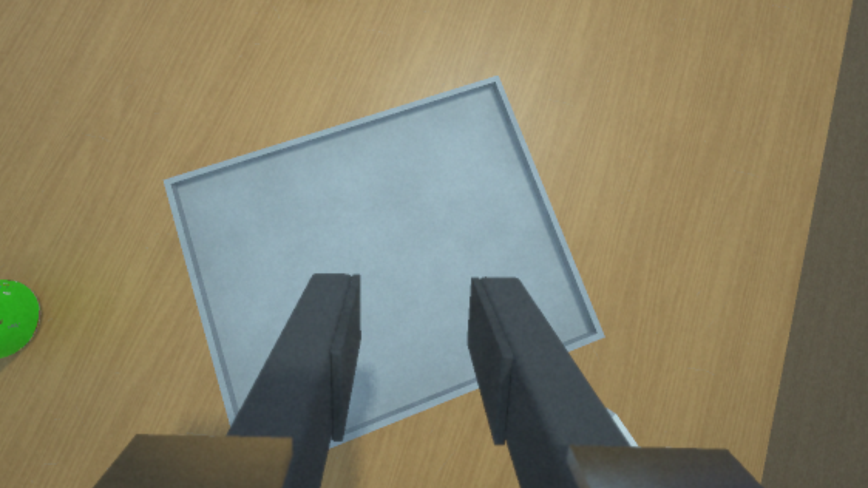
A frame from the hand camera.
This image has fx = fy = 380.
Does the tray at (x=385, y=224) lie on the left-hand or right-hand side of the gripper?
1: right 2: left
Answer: 2
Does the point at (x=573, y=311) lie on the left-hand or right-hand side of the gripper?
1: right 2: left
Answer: 1
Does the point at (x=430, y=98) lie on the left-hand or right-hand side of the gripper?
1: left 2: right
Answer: 2
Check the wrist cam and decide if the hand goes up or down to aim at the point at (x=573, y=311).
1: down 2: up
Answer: 1
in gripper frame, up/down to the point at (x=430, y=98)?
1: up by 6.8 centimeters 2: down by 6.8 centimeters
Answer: 1
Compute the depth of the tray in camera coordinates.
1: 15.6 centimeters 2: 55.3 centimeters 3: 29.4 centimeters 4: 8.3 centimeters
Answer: 3
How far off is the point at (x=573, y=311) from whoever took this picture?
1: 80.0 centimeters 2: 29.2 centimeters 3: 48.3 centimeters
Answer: 2
